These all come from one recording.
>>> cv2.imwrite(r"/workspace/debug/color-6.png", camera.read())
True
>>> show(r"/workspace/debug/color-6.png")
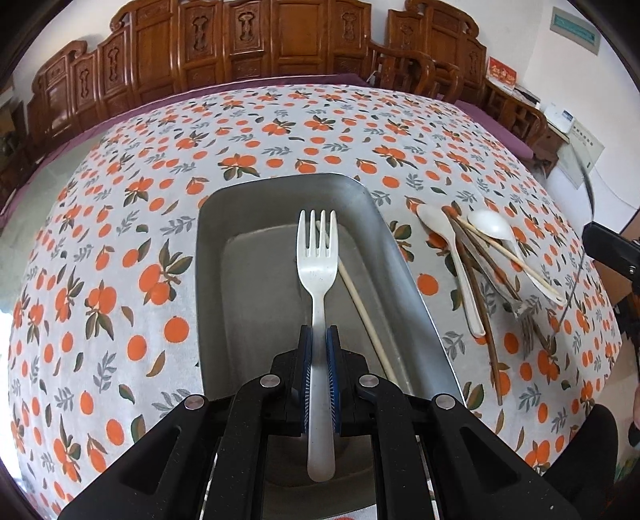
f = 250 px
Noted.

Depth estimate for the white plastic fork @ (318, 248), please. Roughly 170mm.
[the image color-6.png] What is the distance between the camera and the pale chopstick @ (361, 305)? Roughly 178mm.
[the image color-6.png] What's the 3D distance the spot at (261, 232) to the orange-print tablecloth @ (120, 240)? Roughly 163mm.
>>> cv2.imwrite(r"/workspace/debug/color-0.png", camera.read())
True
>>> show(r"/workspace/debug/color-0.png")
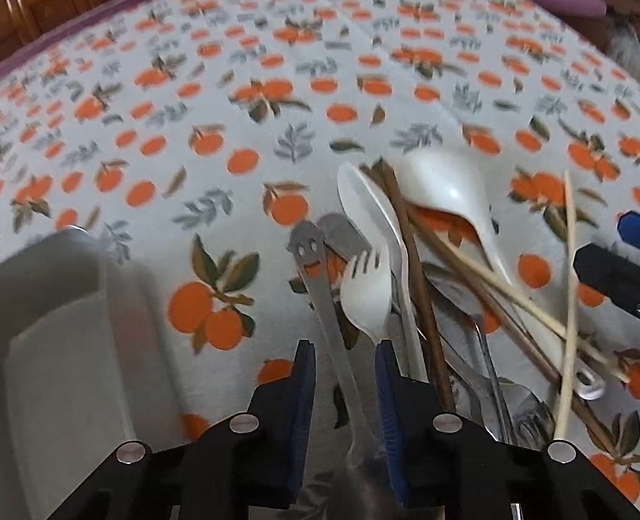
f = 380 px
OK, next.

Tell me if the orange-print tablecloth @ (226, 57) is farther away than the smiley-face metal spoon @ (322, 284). Yes.
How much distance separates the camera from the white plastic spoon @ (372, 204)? Roughly 183mm.
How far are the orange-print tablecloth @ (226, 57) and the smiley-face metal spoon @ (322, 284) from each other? Roughly 244mm.
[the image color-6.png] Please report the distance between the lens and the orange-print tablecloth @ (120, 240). Roughly 199mm.
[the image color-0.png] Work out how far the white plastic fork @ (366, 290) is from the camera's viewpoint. Roughly 163mm.
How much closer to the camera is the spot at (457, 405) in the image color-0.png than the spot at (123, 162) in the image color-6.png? 129mm.
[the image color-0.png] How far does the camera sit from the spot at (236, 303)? Roughly 181mm.
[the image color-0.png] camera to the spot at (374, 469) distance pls Roughly 136mm.
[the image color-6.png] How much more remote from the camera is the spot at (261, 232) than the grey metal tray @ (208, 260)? Roughly 54mm.
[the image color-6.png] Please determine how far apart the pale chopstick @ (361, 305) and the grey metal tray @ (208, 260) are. Roughly 113mm.
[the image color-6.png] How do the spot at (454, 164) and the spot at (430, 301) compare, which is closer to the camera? The spot at (430, 301).
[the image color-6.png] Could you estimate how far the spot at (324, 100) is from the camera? Roughly 409mm.
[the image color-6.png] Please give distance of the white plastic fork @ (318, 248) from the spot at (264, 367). Roughly 89mm.
